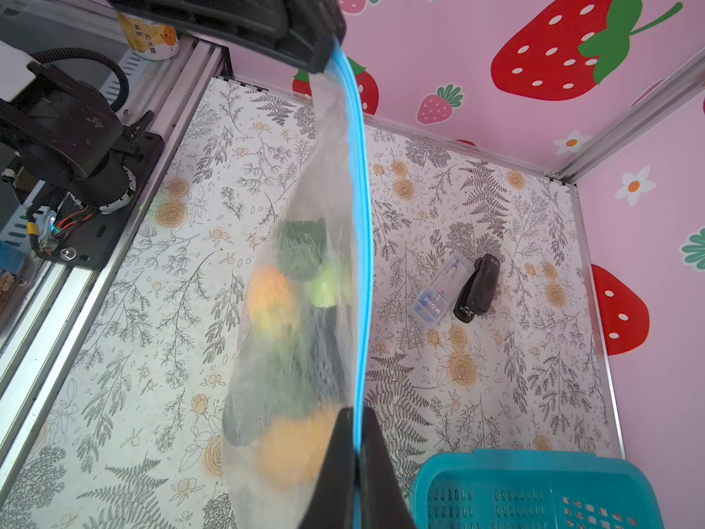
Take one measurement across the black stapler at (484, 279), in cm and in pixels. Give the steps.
Actual size ≈ 10.6 cm
Edges: (464, 322), (495, 257)
Size in the image = √((495 − 464)² + (322 − 257)²) = 72 px
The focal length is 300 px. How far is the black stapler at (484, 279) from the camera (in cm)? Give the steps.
Depth = focal length × actual size ÷ size in the image = 300 × 10.6 ÷ 72 = 44.2 cm
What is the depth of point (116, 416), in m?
0.318
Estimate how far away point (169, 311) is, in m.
0.366
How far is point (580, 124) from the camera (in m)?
0.561
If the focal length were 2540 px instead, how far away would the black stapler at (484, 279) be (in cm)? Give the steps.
Depth = focal length × actual size ÷ size in the image = 2540 × 10.6 ÷ 72 = 373.9 cm
